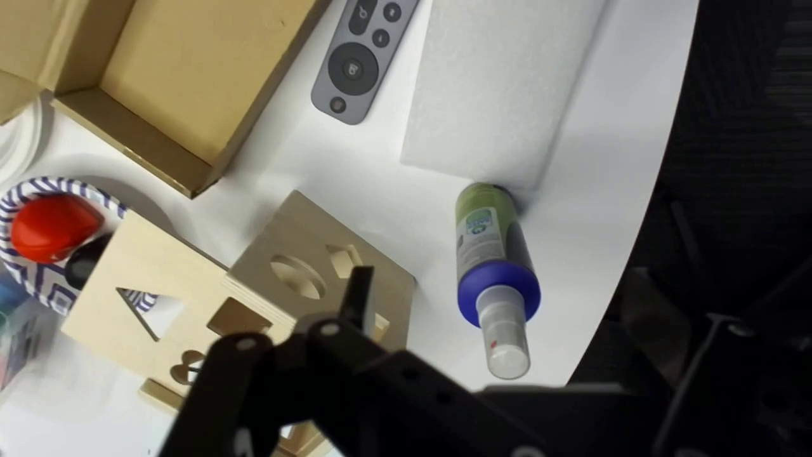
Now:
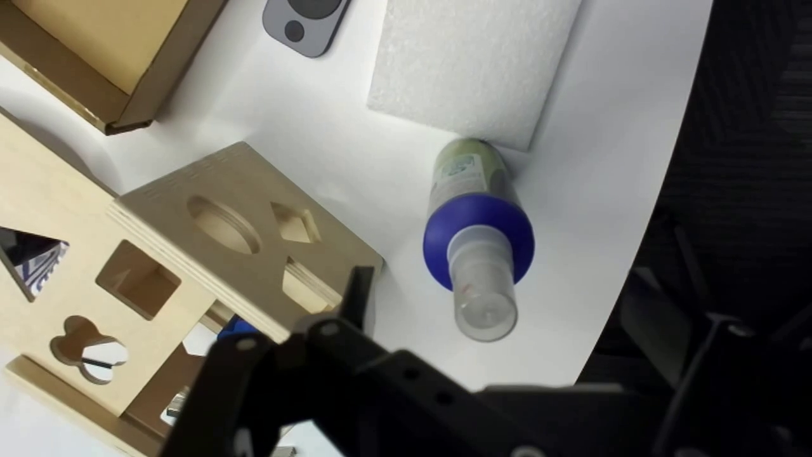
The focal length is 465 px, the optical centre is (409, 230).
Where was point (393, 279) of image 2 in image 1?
[424, 295]
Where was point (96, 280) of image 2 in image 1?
[207, 325]
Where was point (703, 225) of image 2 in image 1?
[700, 197]
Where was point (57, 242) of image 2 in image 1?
hidden
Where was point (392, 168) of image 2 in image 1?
[420, 207]
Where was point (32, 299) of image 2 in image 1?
[157, 340]
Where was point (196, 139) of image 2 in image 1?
[256, 189]
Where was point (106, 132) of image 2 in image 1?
[191, 197]
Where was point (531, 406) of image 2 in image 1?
on the gripper
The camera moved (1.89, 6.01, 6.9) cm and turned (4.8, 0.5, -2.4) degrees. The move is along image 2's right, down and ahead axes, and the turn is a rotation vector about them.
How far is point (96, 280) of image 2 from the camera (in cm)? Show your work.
In image 1: (207, 325)
Lens distortion: small
Corrected for the turn = (207, 325) rotated by (-4.8, -0.5, 2.4) degrees = (193, 358)
Disparity in x = 193 - 96 = 97 px
Pixels from centre = 193 - 409 = -216 px
Depth = (focal length * move right - pixels from centre * move ahead) / disparity = (465 * 1.89 - (-216) * 6.9) / 97 = (878.85 - (-1490.4)) / 97 = 2369.25 / 97 = 24.4 cm
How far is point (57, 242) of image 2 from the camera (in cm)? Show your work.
In image 1: hidden, so can't triangulate
Depth ~ 36.4 cm
